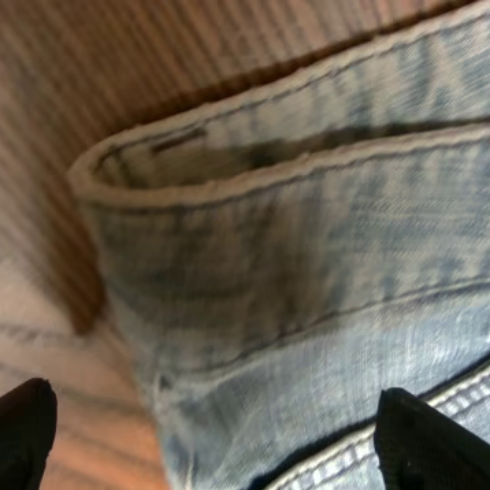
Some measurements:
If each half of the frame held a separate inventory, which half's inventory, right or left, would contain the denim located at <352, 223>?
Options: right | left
right
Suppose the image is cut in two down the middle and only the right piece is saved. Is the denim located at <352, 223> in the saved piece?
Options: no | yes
yes
